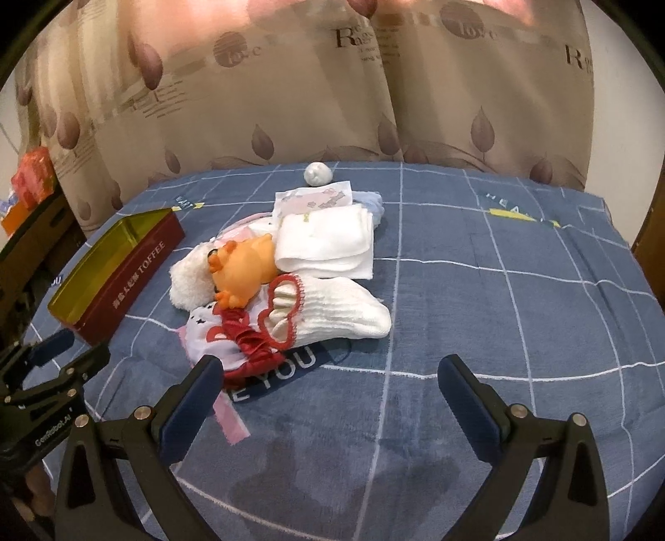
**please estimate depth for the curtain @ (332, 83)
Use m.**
Roughly 0.360 m.

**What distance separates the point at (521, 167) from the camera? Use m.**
The point at (521, 167) sits about 0.377 m away.

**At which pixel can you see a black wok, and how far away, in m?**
This image doesn't seem to have a black wok in it.

